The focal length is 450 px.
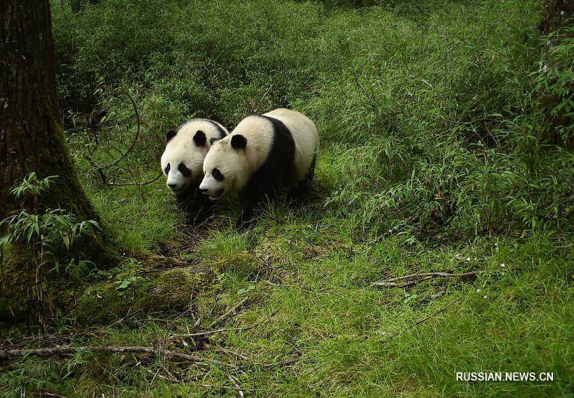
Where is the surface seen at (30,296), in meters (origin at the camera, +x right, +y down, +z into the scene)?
(-1.83, 0.69, 3.20)

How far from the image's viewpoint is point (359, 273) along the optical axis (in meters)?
3.76

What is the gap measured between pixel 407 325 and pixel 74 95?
8.80 m

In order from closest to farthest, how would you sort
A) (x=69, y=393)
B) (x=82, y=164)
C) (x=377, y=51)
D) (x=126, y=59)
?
(x=69, y=393), (x=82, y=164), (x=377, y=51), (x=126, y=59)

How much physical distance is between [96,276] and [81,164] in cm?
288

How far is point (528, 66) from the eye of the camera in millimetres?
4758

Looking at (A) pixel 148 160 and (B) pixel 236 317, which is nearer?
(B) pixel 236 317

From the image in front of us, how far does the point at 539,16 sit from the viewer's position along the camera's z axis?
520 centimetres

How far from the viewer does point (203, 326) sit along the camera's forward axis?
11.4ft

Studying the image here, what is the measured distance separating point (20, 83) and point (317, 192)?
3.57 metres

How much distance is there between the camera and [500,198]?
3.51 metres

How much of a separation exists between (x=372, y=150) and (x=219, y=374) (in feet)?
8.84

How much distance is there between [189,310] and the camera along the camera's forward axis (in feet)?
11.8

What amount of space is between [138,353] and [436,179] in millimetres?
2856

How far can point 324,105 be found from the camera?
7.08 m

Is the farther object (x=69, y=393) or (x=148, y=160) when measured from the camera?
(x=148, y=160)

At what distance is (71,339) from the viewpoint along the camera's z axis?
3.04 metres

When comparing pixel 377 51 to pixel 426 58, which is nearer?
pixel 426 58

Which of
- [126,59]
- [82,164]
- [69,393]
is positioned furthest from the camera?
[126,59]

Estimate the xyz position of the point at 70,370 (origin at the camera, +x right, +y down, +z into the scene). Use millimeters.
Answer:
(-1384, 1099, 2877)

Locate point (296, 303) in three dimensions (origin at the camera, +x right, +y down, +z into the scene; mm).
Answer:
(77, 809, 3490)

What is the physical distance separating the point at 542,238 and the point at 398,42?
19.4ft

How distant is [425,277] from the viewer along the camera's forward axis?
347 centimetres
